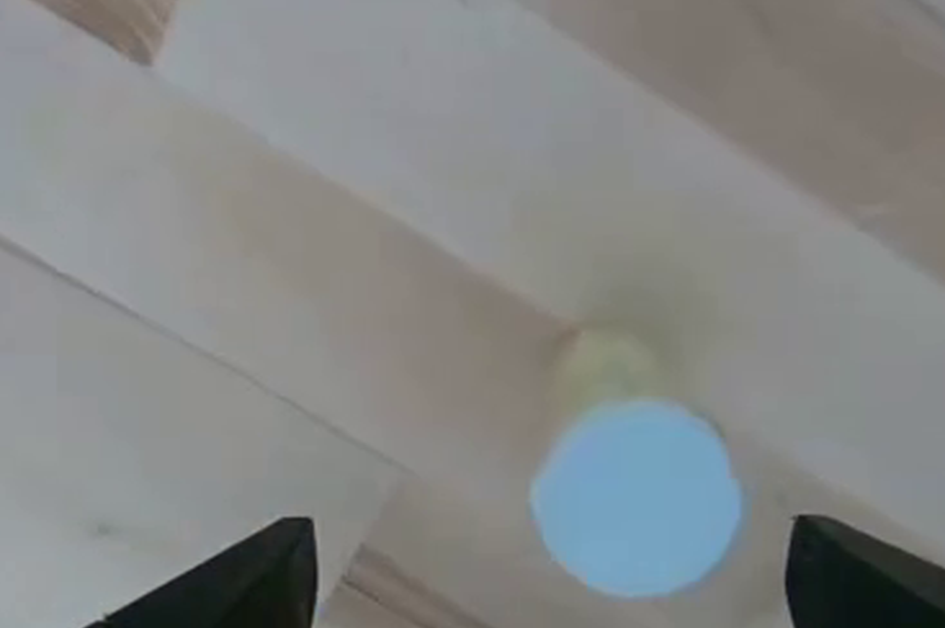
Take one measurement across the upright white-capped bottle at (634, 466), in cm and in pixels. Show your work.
Actual size ≈ 2.5 cm
Endpoints: (550, 450), (740, 488)
Size in pixels = √((740 - 550)² + (488 - 450)²) = 194 px
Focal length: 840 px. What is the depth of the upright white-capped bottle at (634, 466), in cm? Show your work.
Depth = focal length · actual size / size in pixels = 840 · 2.5 / 194 = 10.8 cm
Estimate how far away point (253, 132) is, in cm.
15.4
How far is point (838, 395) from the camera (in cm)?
16.3
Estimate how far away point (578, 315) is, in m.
0.162
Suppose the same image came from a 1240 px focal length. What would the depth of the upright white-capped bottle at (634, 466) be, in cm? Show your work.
Depth = focal length · actual size / size in pixels = 1240 · 2.5 / 194 = 16.0 cm
